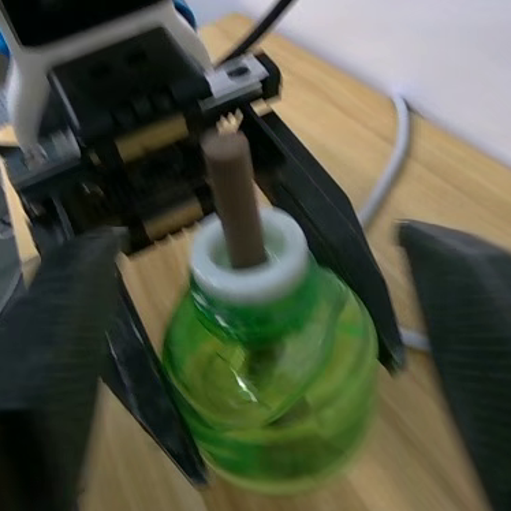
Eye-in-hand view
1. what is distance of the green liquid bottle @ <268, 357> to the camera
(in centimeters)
10.8 cm
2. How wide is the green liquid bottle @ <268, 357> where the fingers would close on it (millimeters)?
46 mm
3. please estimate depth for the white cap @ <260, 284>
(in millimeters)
101 mm
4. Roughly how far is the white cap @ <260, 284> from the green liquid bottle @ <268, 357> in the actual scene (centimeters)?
1.8 cm
